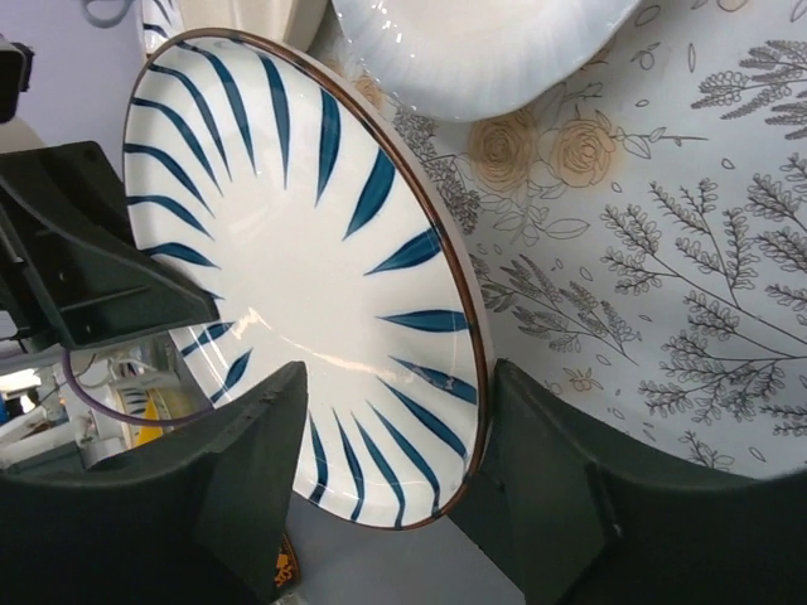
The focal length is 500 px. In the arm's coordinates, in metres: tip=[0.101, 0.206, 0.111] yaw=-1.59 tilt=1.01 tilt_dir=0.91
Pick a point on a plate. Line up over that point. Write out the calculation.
Plate: pixel (270, 185)
Spot straight below the gripper: (446, 355)
Error right in the picture ≈ -0.070 m
Error up in the picture ≈ 0.049 m
Picture right, in the arm's axes = (cos(yaw), sin(yaw)) = (cos(-1.59), sin(-1.59)) = (-0.019, -1.000)
Picture up, in the arm's axes = (-sin(yaw), cos(yaw)) = (1.000, -0.019)
Move = error right × picture right + error up × picture up = -0.070 × (-0.019, -1.000) + 0.049 × (1.000, -0.019) = (0.050, 0.069) m
New position = tip + move = (0.101, 0.206) + (0.050, 0.069) = (0.151, 0.275) m
Distance to move = √(0.050² + 0.069²) = 0.085 m
Lined up to begin with (within 0.02 m)? 0.085 ≥ 0.02, so no
